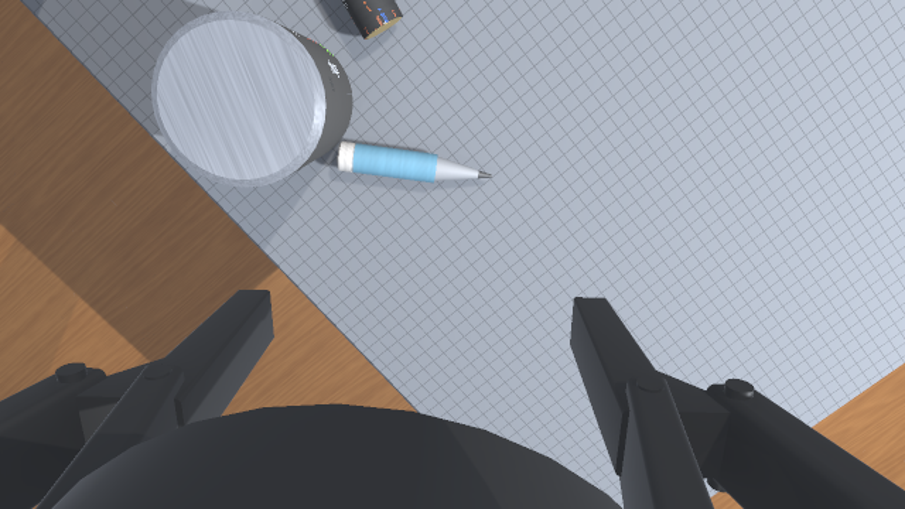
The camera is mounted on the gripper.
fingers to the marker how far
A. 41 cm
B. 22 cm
B
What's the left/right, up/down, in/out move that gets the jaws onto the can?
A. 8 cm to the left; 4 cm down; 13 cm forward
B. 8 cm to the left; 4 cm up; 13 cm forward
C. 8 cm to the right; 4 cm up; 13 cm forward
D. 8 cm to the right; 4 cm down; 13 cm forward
B
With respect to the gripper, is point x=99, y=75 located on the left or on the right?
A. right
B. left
B
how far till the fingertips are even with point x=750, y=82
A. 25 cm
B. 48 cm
A
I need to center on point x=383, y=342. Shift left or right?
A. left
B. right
A
